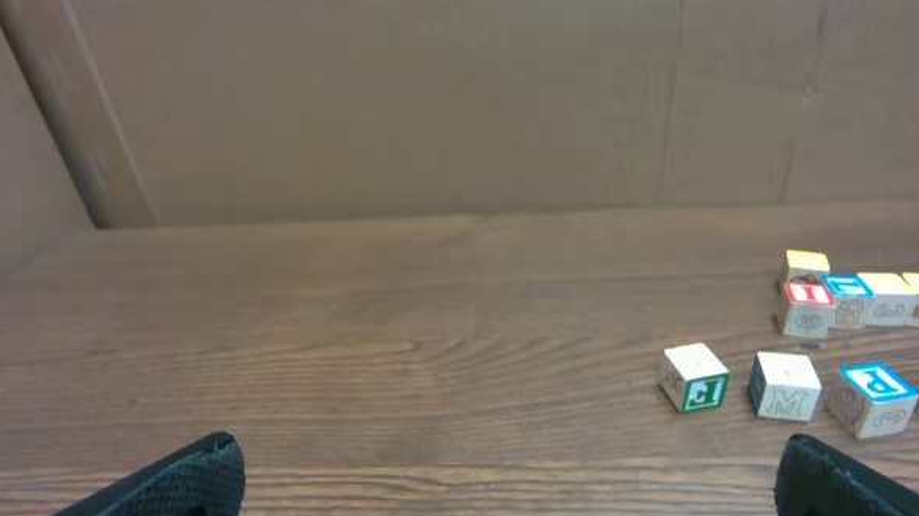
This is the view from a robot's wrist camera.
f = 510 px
Where should a robot be, right or left of the white picture block at column 786, row 387, to push it away from the side edge of the picture it's nearest?
=> right
Which image direction, right or left, takes a centred tool away from the O-faced cube at column 872, row 398?
=> left
